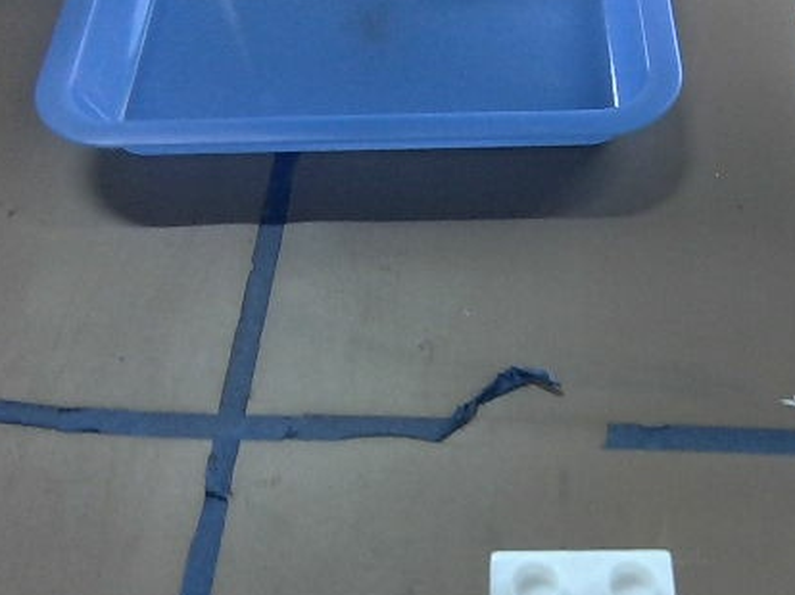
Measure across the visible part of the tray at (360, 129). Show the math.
True span ~ 26.7 cm
Edges: (54, 28), (674, 28)
Span in the image = 674 - 54 = 620 px
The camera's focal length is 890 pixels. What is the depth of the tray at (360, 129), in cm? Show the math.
Depth = focal length * true span / span in the image = 890 * 26.7 / 620 = 38.3 cm
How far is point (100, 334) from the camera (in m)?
0.342
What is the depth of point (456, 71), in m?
0.411
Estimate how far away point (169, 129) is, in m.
0.351
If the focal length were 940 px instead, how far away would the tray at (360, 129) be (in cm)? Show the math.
Depth = focal length * true span / span in the image = 940 * 26.7 / 620 = 40.5 cm
